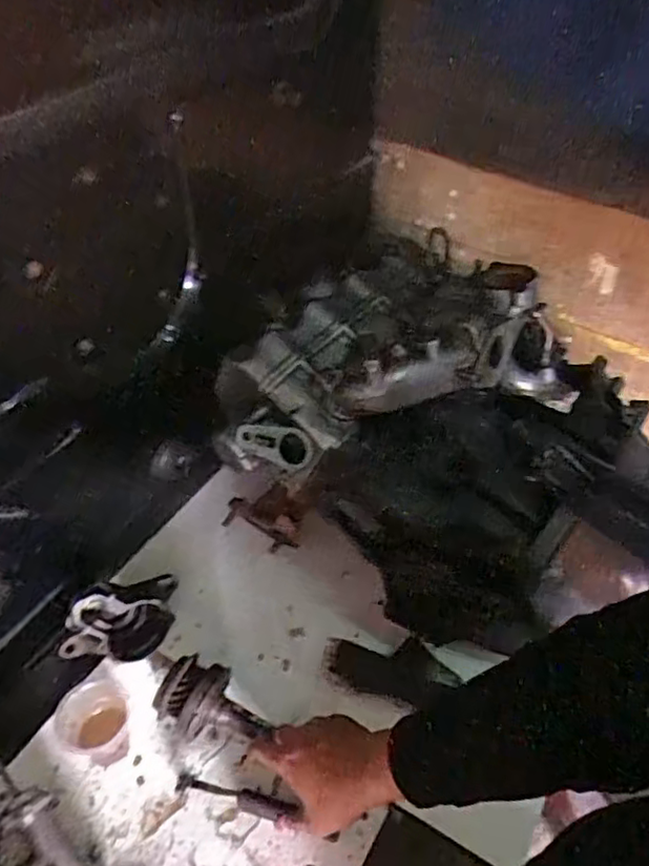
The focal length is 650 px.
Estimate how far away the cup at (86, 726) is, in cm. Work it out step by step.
Endpoints: (102, 677), (102, 766)
Physical size ≈ 9.2 cm
Apparent size = 766 - 677 = 89 px
Distance = focal length × physical size / apparent size = 650 × 9.2 / 89 = 67.2 cm
